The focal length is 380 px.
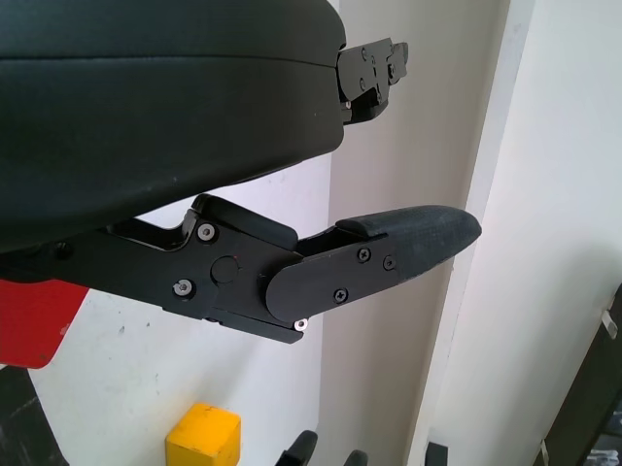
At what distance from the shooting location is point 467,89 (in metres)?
0.583

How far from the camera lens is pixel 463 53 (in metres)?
0.566

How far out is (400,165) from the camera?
652 millimetres

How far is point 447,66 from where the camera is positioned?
57.7 cm
